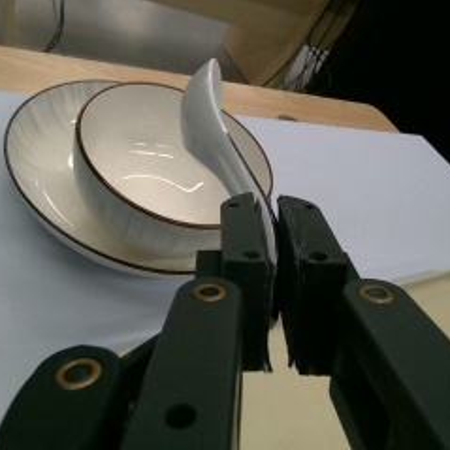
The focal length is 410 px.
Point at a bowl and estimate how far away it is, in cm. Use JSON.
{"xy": [155, 194], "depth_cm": 26.7}
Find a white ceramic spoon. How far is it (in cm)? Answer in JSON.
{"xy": [209, 145], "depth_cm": 14.4}
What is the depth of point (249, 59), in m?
2.04
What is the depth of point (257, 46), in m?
1.98
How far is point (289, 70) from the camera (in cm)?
178.7
